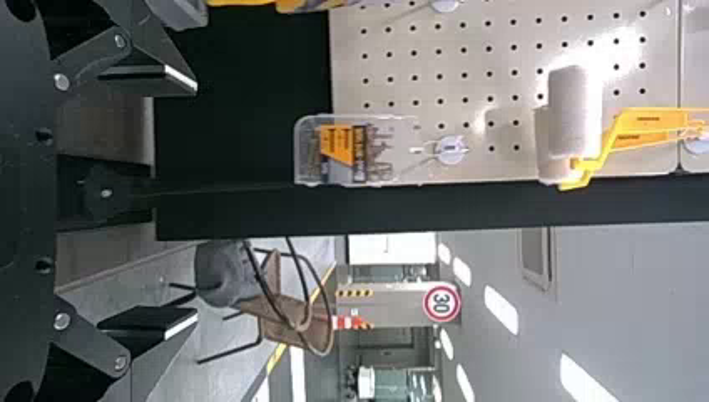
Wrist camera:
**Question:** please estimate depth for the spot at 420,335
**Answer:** Somewhere near 22.4 ft.

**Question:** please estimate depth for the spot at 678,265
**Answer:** Somewhere near 7.7 ft.

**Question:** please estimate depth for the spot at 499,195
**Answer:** Somewhere near 1.5 ft.

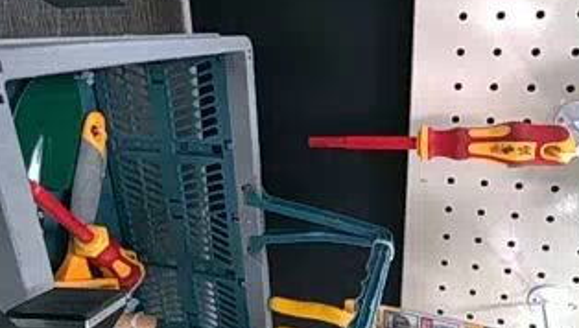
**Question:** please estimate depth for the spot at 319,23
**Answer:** Somewhere near 1.3 ft.

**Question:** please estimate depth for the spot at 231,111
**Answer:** Somewhere near 1.0 ft.

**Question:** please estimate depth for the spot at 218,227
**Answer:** Somewhere near 1.2 ft.

